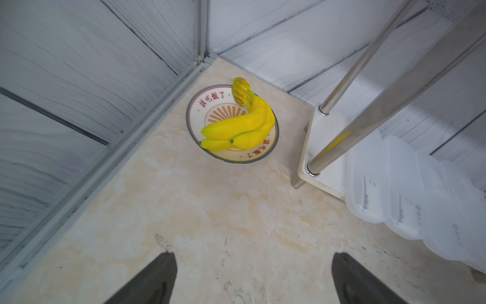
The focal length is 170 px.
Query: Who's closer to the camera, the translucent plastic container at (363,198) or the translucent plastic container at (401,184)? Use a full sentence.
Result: Of the two, the translucent plastic container at (363,198) and the translucent plastic container at (401,184), the one nearest the camera is the translucent plastic container at (363,198).
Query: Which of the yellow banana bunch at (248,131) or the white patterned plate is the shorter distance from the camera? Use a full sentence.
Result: The nearer to the camera, of the yellow banana bunch at (248,131) and the white patterned plate, is the yellow banana bunch.
